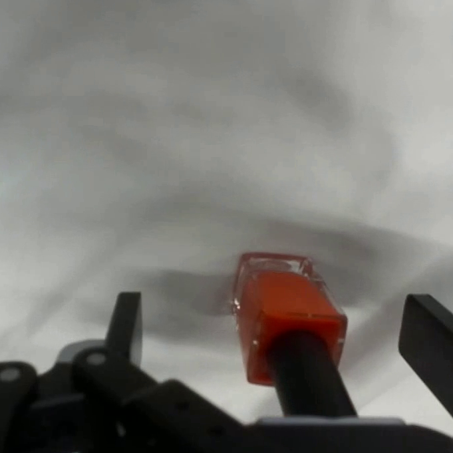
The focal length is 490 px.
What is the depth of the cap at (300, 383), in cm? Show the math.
Actual size ≈ 1.8 cm
Edge pixels: (277, 394), (337, 368)
Apparent size = √((337 - 277)² + (394 - 368)²) = 65 px
Depth = focal length · actual size / apparent size = 490 · 1.8 / 65 = 13.6 cm
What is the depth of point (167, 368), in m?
0.19
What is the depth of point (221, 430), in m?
0.09
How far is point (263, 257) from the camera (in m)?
0.17
